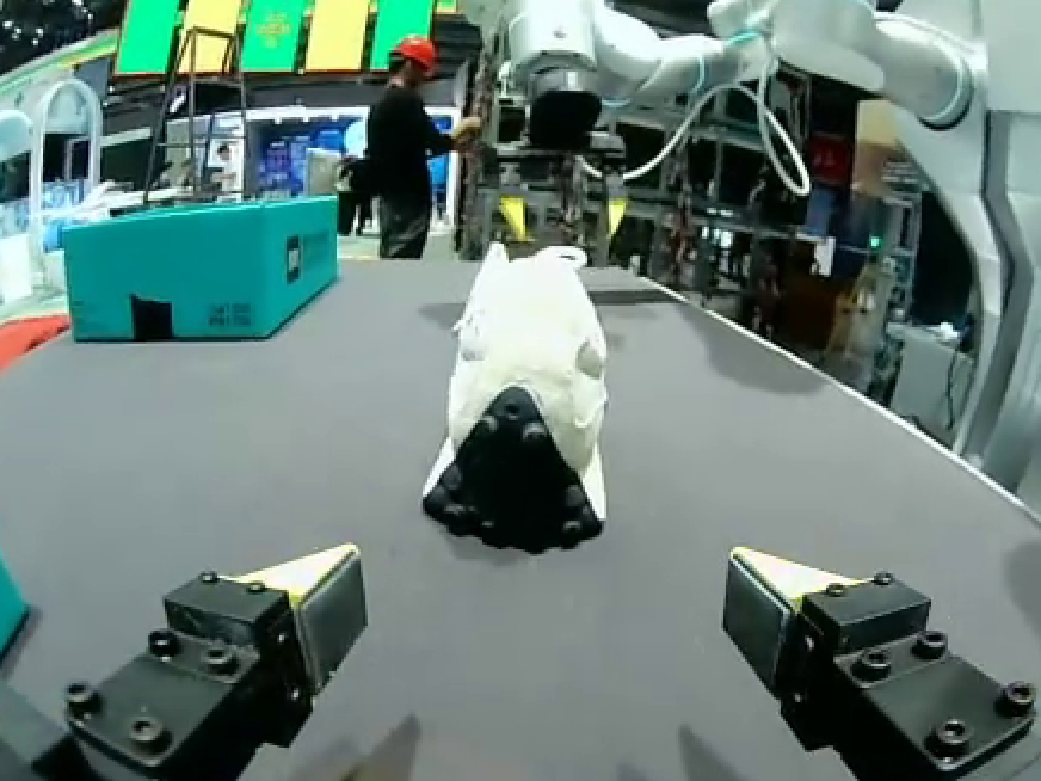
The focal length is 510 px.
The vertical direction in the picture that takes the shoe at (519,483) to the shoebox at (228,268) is up.
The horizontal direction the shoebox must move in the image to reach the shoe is right.
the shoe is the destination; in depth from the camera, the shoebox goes closer
